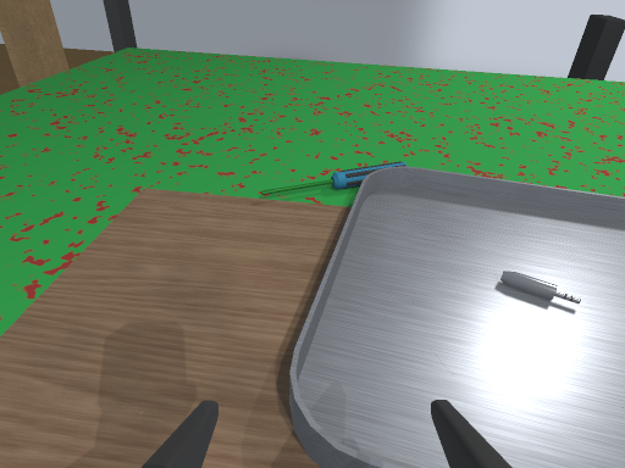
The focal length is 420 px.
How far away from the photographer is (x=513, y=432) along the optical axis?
0.18m

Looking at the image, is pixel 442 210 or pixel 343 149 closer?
pixel 442 210

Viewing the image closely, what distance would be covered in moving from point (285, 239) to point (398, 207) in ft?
0.33

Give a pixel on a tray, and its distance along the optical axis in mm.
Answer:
(466, 326), 237 mm

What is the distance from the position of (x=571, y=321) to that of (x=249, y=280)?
192 millimetres

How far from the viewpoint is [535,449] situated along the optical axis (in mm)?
179

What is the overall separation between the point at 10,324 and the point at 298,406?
0.17m

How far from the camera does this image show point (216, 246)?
29.6cm

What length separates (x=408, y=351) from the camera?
0.22m

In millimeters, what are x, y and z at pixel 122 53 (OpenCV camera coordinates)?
(-359, -343, 794)

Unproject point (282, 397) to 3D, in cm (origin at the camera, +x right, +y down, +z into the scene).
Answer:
(-1.4, 7.8, 19.8)

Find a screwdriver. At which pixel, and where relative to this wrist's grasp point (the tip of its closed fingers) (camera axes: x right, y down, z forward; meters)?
[341, 178], offset (0.021, -0.099, 0.238)

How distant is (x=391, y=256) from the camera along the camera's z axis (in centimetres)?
28.8

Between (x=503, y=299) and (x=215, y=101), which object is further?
(x=215, y=101)

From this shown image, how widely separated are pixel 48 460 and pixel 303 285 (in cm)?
15.1

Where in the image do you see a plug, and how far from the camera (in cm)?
[535, 287], 25.5 cm

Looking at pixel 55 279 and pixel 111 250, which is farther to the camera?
pixel 111 250

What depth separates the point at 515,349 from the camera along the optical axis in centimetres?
22.4

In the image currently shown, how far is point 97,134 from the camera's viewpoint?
0.46 m

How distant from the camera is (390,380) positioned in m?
0.20
